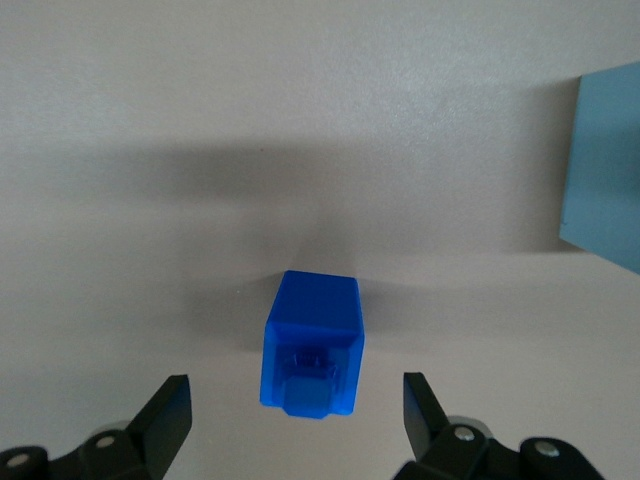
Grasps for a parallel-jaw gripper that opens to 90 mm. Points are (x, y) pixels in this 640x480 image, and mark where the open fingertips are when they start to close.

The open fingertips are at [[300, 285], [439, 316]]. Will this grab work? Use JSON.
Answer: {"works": false, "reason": "slips"}

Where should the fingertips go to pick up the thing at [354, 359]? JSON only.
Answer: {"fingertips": [[244, 344], [380, 361]]}

